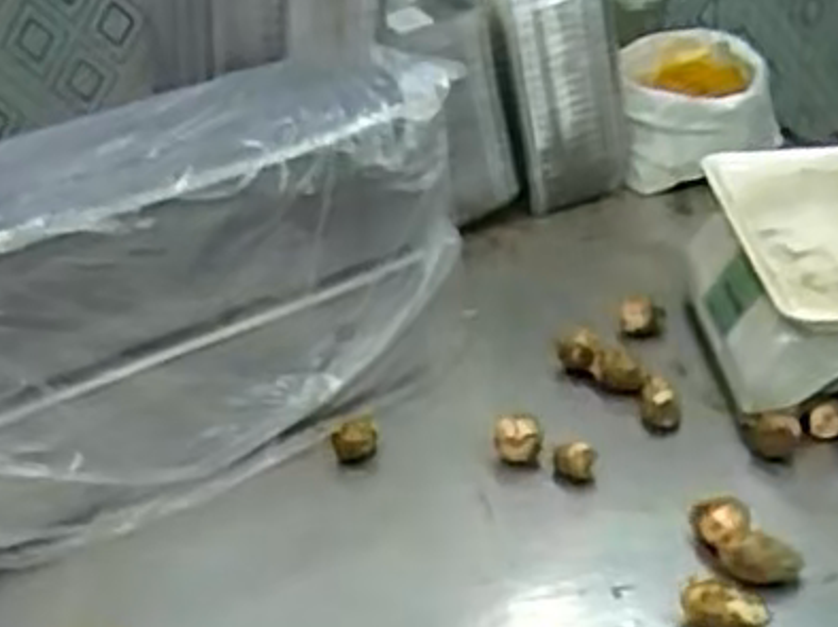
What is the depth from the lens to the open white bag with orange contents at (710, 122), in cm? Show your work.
Edge pixels: (668, 30), (666, 191)
Actual size across the view ≈ 18.1 cm
Size in the image = √((668 − 666)² + (191 − 30)²) = 161 px
Focal length ≈ 1310 px
Distance = focal length × actual size / size in the image = 1310 × 18.1 / 161 = 147.3 cm
